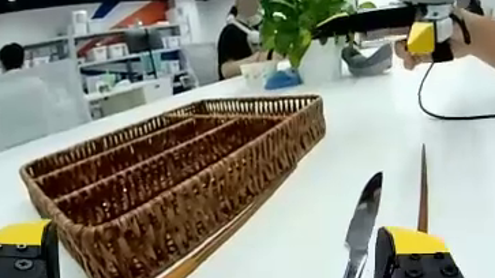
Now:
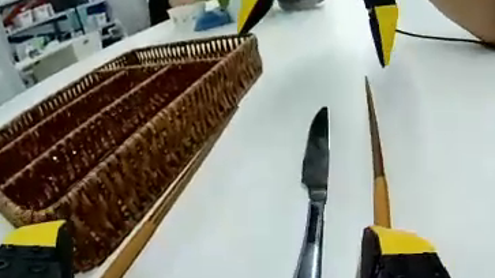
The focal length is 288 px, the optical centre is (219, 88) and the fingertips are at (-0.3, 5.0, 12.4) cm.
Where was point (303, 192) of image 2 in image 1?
[344, 251]
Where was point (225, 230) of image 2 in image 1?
out of view
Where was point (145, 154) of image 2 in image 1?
[200, 197]
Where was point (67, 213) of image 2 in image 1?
[116, 234]
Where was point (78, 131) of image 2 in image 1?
[139, 166]
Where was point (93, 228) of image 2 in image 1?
[137, 254]
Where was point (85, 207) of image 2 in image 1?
[134, 234]
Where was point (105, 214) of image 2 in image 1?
[152, 244]
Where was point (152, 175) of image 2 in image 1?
[203, 217]
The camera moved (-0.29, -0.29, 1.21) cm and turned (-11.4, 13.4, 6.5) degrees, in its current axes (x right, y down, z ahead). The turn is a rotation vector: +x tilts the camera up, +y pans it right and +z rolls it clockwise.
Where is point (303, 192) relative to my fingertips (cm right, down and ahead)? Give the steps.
In image 1: (344, 251)
Lens distortion: too large to triangulate
Estimated depth ~ 16.8 cm
Right of the camera ~ 5.3 cm
Down from the camera ~ 6.5 cm
Offset = (right, down, depth) - fingertips = (5.3, 6.5, 16.8) - (-0.3, 5.0, 12.4) = (5.6, 1.5, 4.4) cm
Between the fingers? no
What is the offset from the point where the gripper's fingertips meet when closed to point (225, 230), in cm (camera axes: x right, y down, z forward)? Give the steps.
In image 1: out of view, so can't triangulate
Estimated depth ~ 15.5 cm
Right of the camera ~ 0.4 cm
Down from the camera ~ 8.4 cm
Offset = (right, down, depth) - fingertips = (0.4, 8.4, 15.5) - (-0.3, 5.0, 12.4) = (0.7, 3.4, 3.1) cm
Between the fingers? no
